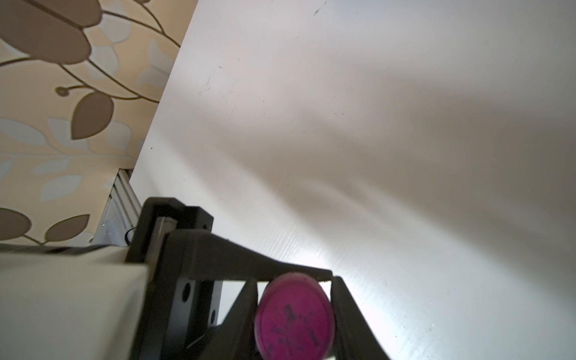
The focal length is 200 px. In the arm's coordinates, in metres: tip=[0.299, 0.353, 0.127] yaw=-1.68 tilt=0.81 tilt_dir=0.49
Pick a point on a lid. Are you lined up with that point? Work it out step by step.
Lid: at (295, 314)
Where the gripper would land if lowered vertically: (353, 254)
Offset right in the image ≈ 0.014 m, after correcting for the viewing angle (in raw pixels, the point is left of the landing spot)
Offset up in the image ≈ 0.002 m
Image right, in the arm's axes = (cos(yaw), sin(yaw)) = (cos(-1.68), sin(-1.68)) = (-0.109, -0.994)
Image up, in the arm's axes = (-sin(yaw), cos(yaw)) = (0.994, -0.109)
Move = offset right * image right + offset up * image up = 0.014 * (-0.109, -0.994) + 0.002 * (0.994, -0.109) = (0.000, -0.014) m
Goal = tip + move = (0.299, 0.353) + (0.000, -0.014) = (0.299, 0.339) m
Length of the move = sqrt(0.000^2 + (-0.014)^2) = 0.014 m
Lined up (within 0.02 m)? 0.014 < 0.02, so yes
